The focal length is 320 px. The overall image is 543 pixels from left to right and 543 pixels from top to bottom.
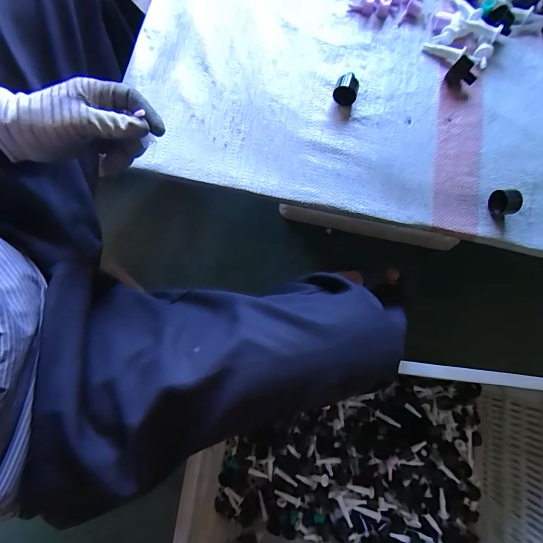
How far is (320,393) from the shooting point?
1.010 feet

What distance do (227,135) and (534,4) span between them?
1.526ft

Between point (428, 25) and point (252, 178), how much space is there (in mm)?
344

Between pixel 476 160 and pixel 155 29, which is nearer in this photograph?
pixel 476 160

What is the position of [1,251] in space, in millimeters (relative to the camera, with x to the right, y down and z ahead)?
(-257, -19, 300)

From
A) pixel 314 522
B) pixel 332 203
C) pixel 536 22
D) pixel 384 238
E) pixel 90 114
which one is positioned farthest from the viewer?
pixel 384 238

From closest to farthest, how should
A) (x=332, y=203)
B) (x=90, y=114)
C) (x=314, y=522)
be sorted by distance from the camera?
(x=90, y=114) → (x=332, y=203) → (x=314, y=522)

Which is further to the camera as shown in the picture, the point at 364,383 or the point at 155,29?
the point at 155,29

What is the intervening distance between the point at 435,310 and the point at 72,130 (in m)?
0.84

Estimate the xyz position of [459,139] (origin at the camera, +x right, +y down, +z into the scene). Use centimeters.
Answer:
(24.8, -17.4, 41.7)

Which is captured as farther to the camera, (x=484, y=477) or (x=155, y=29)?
(x=484, y=477)

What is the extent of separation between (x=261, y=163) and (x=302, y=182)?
5.9cm

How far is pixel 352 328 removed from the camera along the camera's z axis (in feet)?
1.00

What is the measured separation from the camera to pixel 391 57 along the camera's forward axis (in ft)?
1.46

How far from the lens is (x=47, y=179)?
1.256ft

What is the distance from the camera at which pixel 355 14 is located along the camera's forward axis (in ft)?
1.50

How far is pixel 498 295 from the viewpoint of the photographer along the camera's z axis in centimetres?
74.4

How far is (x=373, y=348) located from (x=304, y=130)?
29.3cm

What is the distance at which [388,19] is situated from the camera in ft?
1.49

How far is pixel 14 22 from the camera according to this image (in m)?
0.37

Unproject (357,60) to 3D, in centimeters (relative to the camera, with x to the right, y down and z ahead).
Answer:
(12.0, -29.5, 44.2)

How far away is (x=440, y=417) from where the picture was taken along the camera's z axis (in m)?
0.72

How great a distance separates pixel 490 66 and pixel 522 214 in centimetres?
21.5
